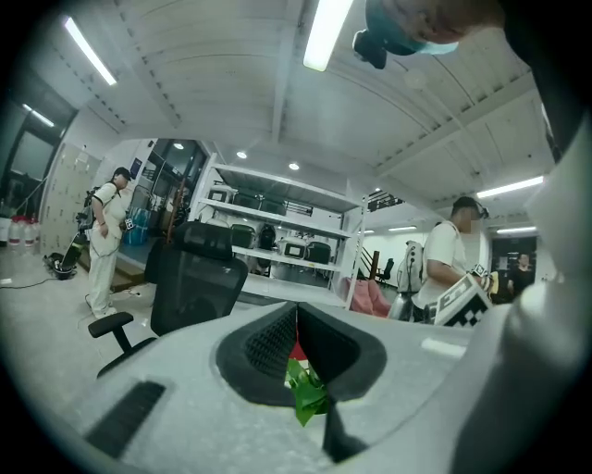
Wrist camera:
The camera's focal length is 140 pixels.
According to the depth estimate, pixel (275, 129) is 173 centimetres from the camera.
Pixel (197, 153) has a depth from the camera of 488 centimetres.
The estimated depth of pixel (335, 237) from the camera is 203 centimetres.
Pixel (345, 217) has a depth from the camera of 221 centimetres.
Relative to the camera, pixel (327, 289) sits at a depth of 211 centimetres.
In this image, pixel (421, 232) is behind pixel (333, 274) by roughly 176 centimetres.
